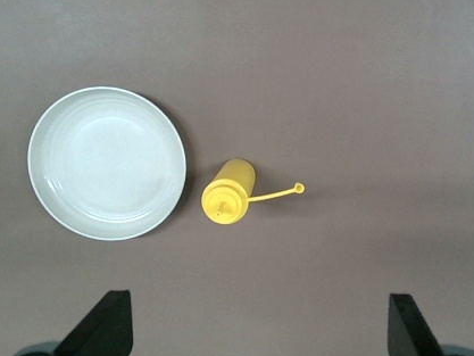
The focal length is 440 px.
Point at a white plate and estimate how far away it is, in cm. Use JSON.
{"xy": [106, 159], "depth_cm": 57.4}
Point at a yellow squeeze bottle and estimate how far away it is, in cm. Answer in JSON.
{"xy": [227, 198], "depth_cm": 43.6}
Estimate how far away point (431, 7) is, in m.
0.568
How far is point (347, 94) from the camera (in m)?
0.579
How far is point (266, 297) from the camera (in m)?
0.613
